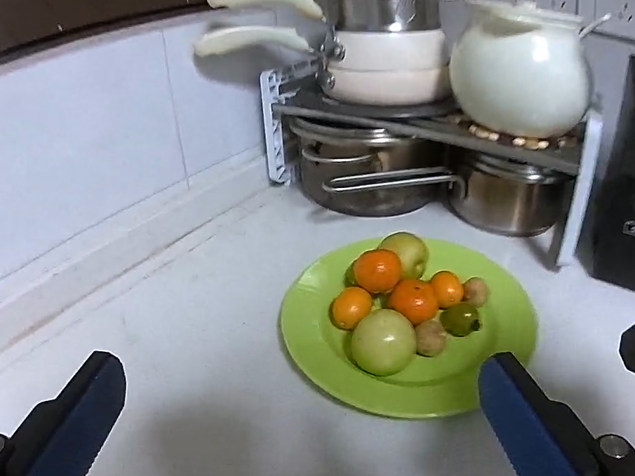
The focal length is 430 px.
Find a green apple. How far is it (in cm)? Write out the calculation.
Pixel: (405, 245)
Opposite edges: (393, 234), (424, 272)
Apparent span = sqrt((424 - 393)^2 + (272 - 234)^2) = 49 px
Physical span: about 4.7 cm
Distance from the camera = focal length * physical span / apparent span = 430 * 4.7 / 49 = 41.2 cm
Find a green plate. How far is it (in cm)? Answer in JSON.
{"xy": [433, 388], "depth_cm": 29.4}
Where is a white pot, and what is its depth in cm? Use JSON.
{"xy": [518, 65], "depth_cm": 33.9}
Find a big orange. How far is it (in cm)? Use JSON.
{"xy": [413, 299], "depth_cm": 34.6}
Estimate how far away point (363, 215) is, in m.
0.535
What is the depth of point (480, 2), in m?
0.348
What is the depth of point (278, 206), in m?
0.574
